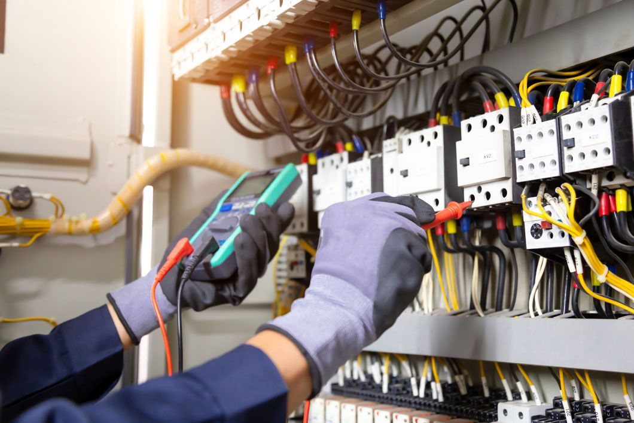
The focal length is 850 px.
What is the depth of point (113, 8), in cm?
117.0
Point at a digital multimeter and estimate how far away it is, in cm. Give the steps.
Position in the image: (235, 209)
Edge pixels: (192, 277), (289, 164)
Size in the image = sqrt((289 - 192)^2 + (277 - 164)^2) = 149 px
Real size ≈ 17.4 cm
Depth = focal length * real size / size in the image = 850 * 17.4 / 149 = 99.3 cm
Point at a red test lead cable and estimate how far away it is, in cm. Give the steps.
Position in the image: (160, 274)
Edge pixels: (168, 374), (180, 239)
Size in the image = sqrt((180 - 168)^2 + (374 - 239)^2) = 136 px
Real size ≈ 14.1 cm
Depth = focal length * real size / size in the image = 850 * 14.1 / 136 = 88.1 cm
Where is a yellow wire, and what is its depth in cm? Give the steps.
Position in the image: (437, 268)
Edge pixels: (428, 230), (448, 310)
Size in the image = sqrt((448 - 428)^2 + (310 - 230)^2) = 82 px
Real size ≈ 9.8 cm
Depth = focal length * real size / size in the image = 850 * 9.8 / 82 = 101.6 cm
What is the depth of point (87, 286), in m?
1.118
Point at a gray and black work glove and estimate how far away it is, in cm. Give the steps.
Position in the image: (357, 278)
Edge pixels: (314, 392), (409, 197)
Size in the image = sqrt((409 - 314)^2 + (392 - 197)^2) = 217 px
Real size ≈ 17.7 cm
Depth = focal length * real size / size in the image = 850 * 17.7 / 217 = 69.3 cm
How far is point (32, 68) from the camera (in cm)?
109.8
